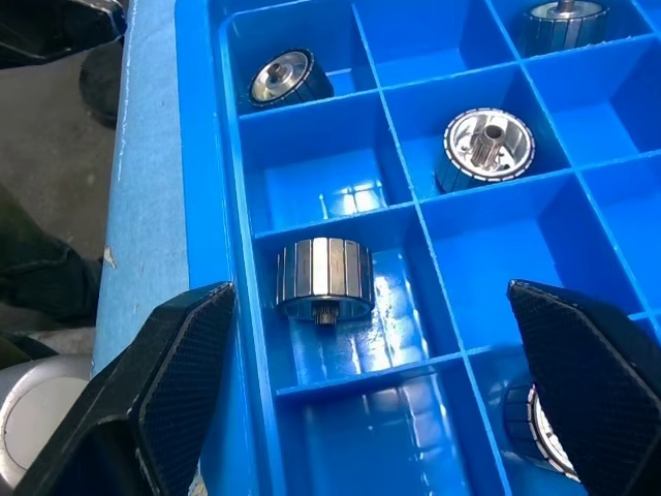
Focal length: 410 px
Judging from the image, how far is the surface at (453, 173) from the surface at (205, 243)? Around 9.5 cm
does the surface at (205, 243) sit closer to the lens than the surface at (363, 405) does Yes
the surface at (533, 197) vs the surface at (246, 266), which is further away The surface at (533, 197)
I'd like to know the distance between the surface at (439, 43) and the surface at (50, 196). Around 101.0 cm
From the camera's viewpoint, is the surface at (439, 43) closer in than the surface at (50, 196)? Yes
